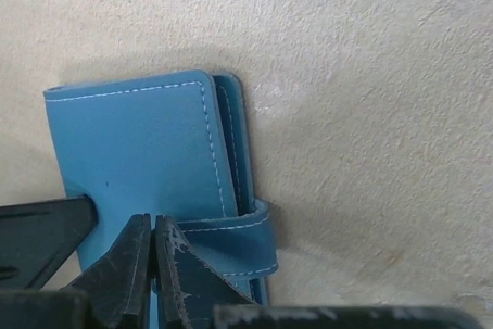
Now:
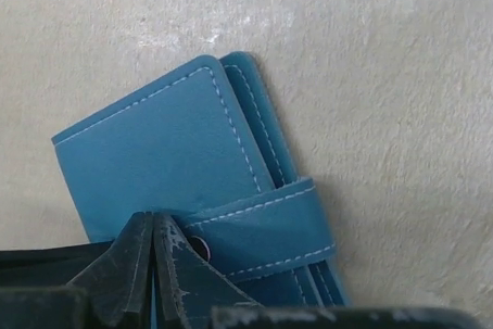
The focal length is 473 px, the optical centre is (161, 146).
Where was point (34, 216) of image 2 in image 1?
[21, 151]
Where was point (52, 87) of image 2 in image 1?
[41, 42]
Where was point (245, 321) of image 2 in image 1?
on the gripper
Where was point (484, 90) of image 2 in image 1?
[418, 151]
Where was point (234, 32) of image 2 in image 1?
[211, 37]
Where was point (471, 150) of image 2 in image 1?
[395, 197]
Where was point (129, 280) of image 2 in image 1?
on the gripper
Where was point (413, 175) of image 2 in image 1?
[343, 203]
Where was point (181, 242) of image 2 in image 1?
on the gripper
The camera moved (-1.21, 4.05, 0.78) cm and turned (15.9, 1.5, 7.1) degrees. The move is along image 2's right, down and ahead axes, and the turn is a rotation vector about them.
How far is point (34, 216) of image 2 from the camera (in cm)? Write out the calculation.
Same point in image 1: (21, 151)
Lens distortion: small
Corrected for the turn = (21, 151) rotated by (-15.9, -1.5, -7.1) degrees = (10, 306)
Shift in y = 306 − 216 = 90 px
Pixels from centre = 306 − 146 = 160 px
Depth = (focal length × move down − pixels from centre × move ahead) / shift = (473 × 4.05 − 160 × 0.78) / 90 = (1915.65 − 124.8) / 90 = 1790.85 / 90 = 19.9 cm
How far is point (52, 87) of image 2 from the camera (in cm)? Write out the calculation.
Same point in image 1: (41, 42)
Lens distortion: small
Corrected for the turn = (41, 42) rotated by (-15.9, -1.5, -7.1) degrees = (26, 191)
Shift in y = 191 − 87 = 104 px
Pixels from centre = 191 − 146 = 45 px
Depth = (focal length × move down − pixels from centre × move ahead) / shift = (473 × 4.05 − 45 × 0.78) / 104 = (1915.65 − 35.1) / 104 = 1880.55 / 104 = 18.1 cm
